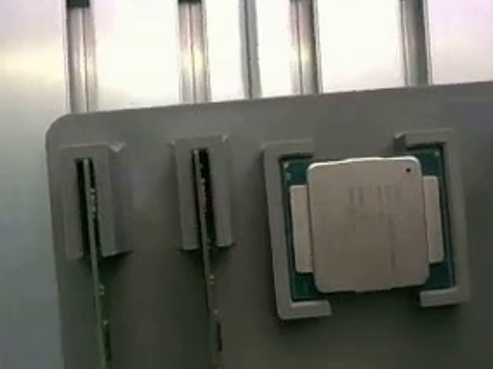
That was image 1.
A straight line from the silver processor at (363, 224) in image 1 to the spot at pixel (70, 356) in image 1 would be 10.8 centimeters long.
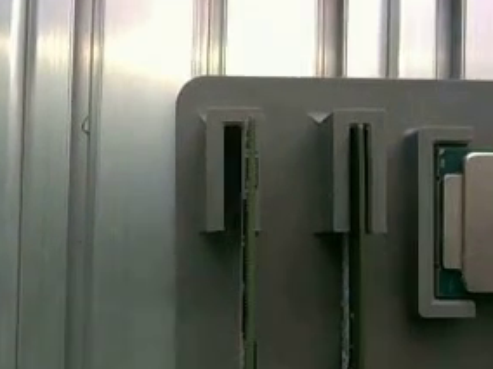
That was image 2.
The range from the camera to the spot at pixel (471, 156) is 20.7 centimeters.
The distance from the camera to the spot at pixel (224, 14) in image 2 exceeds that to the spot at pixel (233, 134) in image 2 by 3.2 centimeters.
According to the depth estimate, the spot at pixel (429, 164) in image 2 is 20.8 centimeters from the camera.
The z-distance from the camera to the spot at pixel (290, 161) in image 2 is 21.6 centimeters.
